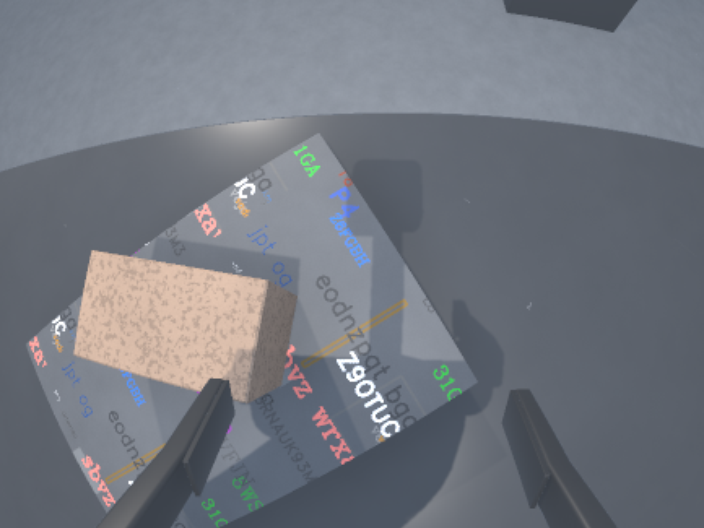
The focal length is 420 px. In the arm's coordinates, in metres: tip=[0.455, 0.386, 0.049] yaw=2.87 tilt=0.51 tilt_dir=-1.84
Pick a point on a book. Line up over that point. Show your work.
Book: pixel (335, 354)
Where the gripper would land: (369, 376)
Error right in the picture ~ -0.017 m
Error up in the picture ~ 0.010 m
Picture right, in the arm's axes = (cos(yaw), sin(yaw)) = (cos(2.87), sin(2.87)) = (-0.963, 0.268)
Picture up, in the arm's axes = (-sin(yaw), cos(yaw)) = (-0.268, -0.963)
Move = error right * picture right + error up * picture up = -0.017 * (-0.963, 0.268) + 0.010 * (-0.268, -0.963) = (0.014, -0.014) m
Target = tip + move = (0.455, 0.386) + (0.014, -0.014) = (0.469, 0.372) m
Distance to move = sqrt(0.014**2 + (-0.014)**2) = 0.01980 m
Lined up before moving (within 0.02 m)? 0.01980 < 0.02, so yes
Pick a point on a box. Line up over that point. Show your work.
Box: pixel (184, 324)
Where the gripper would land: (369, 376)
Error right in the picture ~ -0.067 m
Error up in the picture ~ 0.021 m
Picture right, in the arm's axes = (cos(yaw), sin(yaw)) = (cos(2.87), sin(2.87)) = (-0.963, 0.268)
Picture up, in the arm's axes = (-sin(yaw), cos(yaw)) = (-0.268, -0.963)
Move = error right * picture right + error up * picture up = -0.067 * (-0.963, 0.268) + 0.021 * (-0.268, -0.963) = (0.059, -0.038) m
Target = tip + move = (0.455, 0.386) + (0.059, -0.038) = (0.514, 0.348) m
Distance to move = sqrt(0.059**2 + (-0.038)**2) = 0.070 m
Lined up before moving (within 0.02 m)? 0.070 >= 0.02, so no
